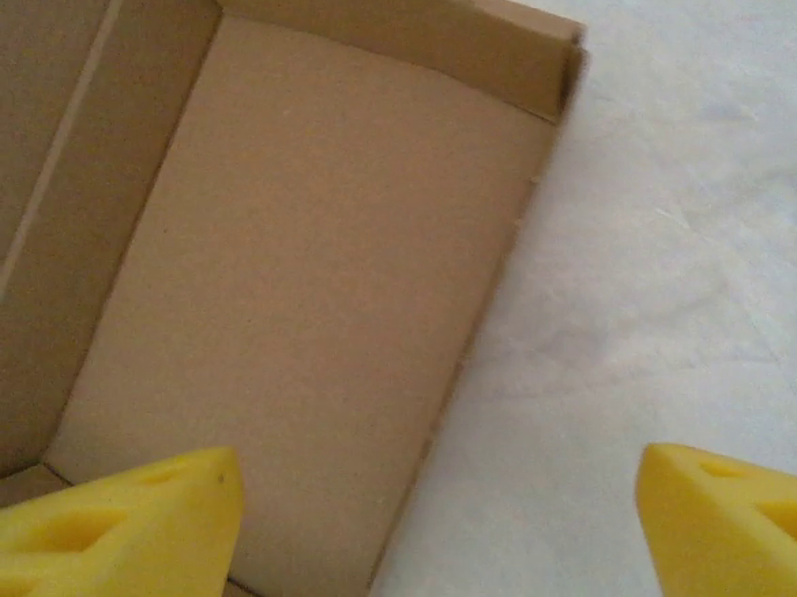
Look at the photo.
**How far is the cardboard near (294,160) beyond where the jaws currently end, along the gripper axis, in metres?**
0.124 m

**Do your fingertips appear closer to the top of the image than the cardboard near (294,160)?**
no

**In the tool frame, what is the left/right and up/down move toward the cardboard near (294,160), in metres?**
left by 0.051 m and up by 0.023 m

